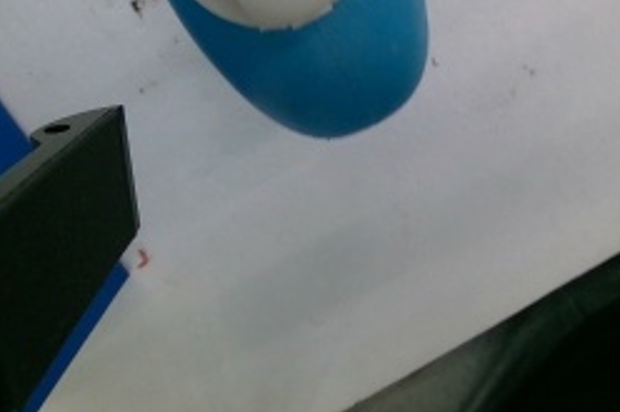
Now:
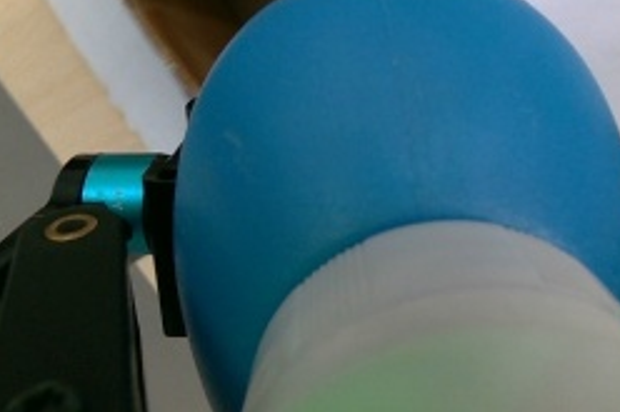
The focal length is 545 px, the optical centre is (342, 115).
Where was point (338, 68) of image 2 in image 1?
moved
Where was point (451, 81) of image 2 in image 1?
moved
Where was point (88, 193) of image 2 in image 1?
on the gripper
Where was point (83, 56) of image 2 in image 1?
out of view
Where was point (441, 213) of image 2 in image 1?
moved
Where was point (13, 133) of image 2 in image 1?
out of view
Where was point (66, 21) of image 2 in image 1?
out of view
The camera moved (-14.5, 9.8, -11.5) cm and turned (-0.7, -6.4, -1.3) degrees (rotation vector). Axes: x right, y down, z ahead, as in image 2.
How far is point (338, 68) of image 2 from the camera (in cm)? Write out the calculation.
Match in image 1: it moved, so can't triangulate
Depth ~ 7.3 cm
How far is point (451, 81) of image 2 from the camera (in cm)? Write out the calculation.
Match in image 1: it moved, so can't triangulate
Depth ~ 7.2 cm
